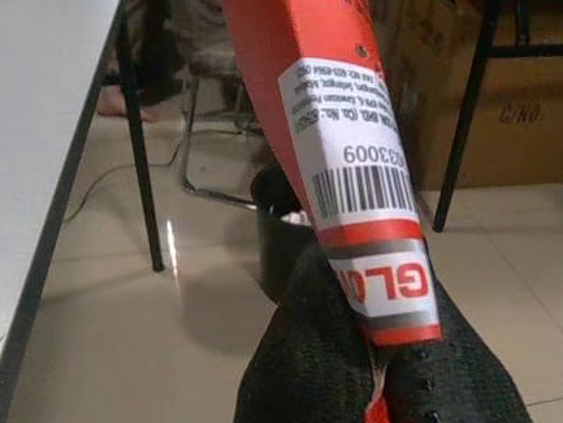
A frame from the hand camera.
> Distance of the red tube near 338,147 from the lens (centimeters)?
6.5
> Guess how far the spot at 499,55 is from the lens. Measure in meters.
1.092
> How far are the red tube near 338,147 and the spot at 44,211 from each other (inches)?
10.7
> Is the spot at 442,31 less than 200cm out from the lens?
yes
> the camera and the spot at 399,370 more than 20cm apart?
no
